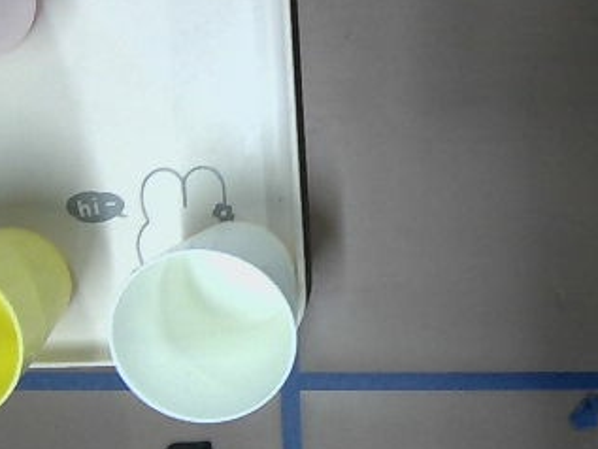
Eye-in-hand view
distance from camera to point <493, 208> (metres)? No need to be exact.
0.43 m

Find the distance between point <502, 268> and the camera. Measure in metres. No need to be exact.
0.44 m

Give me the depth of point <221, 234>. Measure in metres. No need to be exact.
0.41 m

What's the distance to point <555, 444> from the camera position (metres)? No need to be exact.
0.46 m

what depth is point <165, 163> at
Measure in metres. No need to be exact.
0.45 m

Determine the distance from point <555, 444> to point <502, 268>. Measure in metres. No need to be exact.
0.10 m

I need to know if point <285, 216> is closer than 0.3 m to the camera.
no

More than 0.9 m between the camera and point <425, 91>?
no

